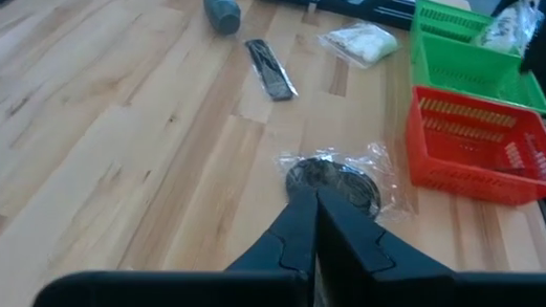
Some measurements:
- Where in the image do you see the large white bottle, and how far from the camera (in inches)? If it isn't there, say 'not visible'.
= not visible
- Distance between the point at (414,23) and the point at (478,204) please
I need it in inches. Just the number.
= 12
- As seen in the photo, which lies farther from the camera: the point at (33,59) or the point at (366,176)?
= point at (33,59)
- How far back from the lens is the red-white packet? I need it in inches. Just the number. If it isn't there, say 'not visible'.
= not visible
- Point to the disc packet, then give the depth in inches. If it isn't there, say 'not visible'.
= (331,176), 14 inches
